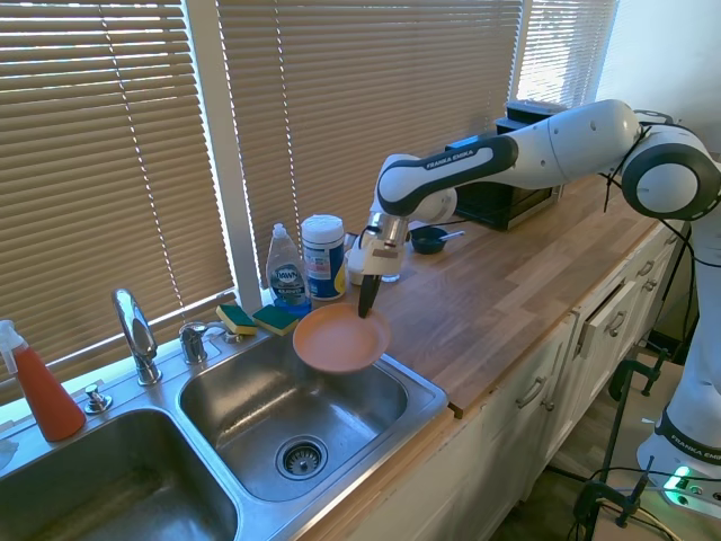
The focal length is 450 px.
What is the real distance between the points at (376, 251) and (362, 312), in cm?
14.5
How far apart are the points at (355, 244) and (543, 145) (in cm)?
38.0
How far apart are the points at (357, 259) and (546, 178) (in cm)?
36.9
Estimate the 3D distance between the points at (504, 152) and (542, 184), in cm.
9.2
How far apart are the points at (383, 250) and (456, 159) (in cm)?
27.3
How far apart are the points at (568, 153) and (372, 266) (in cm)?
41.2
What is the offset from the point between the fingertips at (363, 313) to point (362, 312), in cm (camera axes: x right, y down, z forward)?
-0.3, -0.3, -0.7
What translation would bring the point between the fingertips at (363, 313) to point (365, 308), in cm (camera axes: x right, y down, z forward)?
0.5, -1.4, -1.4
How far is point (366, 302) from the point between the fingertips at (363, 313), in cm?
3.2
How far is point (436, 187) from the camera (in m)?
0.778
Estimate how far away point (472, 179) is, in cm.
75.5
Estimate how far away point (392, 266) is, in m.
1.021
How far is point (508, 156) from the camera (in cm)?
72.3
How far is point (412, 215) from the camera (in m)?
0.843
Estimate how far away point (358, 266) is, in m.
0.892
